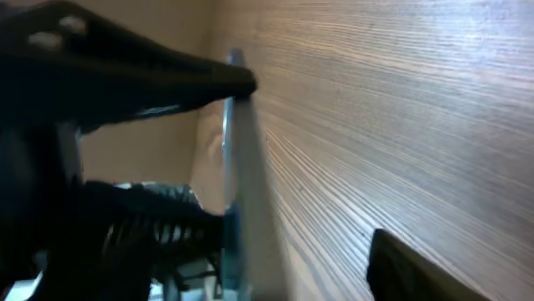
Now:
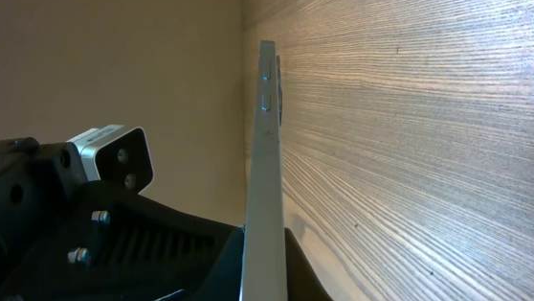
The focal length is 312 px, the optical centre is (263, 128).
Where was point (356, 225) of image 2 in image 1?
[301, 189]
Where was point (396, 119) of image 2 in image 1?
[358, 92]
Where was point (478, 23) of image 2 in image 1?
[449, 11]
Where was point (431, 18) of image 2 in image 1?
[409, 0]
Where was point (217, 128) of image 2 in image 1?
hidden
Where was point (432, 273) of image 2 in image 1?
[363, 234]
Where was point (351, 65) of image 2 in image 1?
[325, 36]
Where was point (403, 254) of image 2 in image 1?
[340, 217]
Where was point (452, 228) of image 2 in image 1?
[388, 195]
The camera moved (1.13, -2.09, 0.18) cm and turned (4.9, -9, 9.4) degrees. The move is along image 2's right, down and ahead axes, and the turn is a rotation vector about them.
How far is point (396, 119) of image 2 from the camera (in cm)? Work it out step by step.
Match in image 1: (358, 92)
Lens distortion: small
Without the rotation = (358, 92) rotated by (-4.9, 9, -9.4) degrees = (408, 97)
Shift in y = 97 - 119 = -22 px
Pixels from centre = 97 - 128 = -31 px
Depth = (focal length × move down - pixels from centre × move ahead) / shift = (312 × (-2.09) - (-31) × 0.18) / (-22) = (-652.08 - (-5.58)) / (-22) = -646.5 / (-22) = 29.4 cm
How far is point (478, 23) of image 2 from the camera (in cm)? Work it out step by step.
Match in image 1: (449, 11)
Lens distortion: small
Without the rotation = (449, 11) rotated by (-4.9, 9, -9.4) degrees = (492, -5)
Shift in y = -5 - 23 = -28 px
Pixels from centre = -5 - 128 = -133 px
Depth = (focal length × move down - pixels from centre × move ahead) / shift = (312 × (-2.09) - (-133) × 0.18) / (-28) = (-652.08 - (-23.94)) / (-28) = -628.14 / (-28) = 22.4 cm
